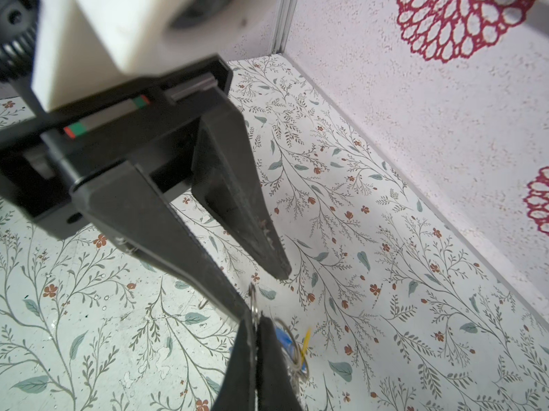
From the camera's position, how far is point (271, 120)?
53.2cm

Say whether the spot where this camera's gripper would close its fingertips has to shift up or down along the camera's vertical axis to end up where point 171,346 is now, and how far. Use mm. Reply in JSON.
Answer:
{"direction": "down", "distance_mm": 115}

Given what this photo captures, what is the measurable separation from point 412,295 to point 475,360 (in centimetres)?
10.8

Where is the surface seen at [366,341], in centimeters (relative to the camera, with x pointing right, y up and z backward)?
(12.9, -18.1, -34.3)

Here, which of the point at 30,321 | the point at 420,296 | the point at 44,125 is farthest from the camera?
the point at 420,296

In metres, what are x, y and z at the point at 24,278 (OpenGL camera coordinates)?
(-0.322, -0.088, -0.274)

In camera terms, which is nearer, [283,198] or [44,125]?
[44,125]

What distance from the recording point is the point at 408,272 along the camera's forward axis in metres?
0.416

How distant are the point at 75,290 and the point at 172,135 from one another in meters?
0.319

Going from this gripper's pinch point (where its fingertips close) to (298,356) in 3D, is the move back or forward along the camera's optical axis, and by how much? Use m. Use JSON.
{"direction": "forward", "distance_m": 0.214}

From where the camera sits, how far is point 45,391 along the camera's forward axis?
0.233 meters

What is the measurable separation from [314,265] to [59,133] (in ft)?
1.172

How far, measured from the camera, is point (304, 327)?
33.1 centimetres

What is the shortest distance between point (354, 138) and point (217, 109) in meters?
0.527

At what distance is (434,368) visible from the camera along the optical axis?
34.7cm

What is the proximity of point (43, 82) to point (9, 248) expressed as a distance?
1.240ft

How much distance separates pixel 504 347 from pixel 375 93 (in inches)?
19.62

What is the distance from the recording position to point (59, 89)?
0.210 feet

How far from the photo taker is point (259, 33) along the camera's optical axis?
0.675m

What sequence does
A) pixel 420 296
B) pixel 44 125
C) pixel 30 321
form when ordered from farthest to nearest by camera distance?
pixel 420 296 → pixel 30 321 → pixel 44 125

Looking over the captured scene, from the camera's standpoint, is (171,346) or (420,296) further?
(420,296)

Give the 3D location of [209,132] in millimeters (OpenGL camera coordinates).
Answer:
(-28, 29, -95)

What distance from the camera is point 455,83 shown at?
0.440 meters

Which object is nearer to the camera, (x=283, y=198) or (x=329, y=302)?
(x=329, y=302)

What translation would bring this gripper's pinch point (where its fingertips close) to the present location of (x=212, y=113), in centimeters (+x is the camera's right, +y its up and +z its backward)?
(-1.8, 8.5, 0.0)

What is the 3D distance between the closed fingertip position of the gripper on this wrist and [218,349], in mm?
240

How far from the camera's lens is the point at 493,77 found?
400mm
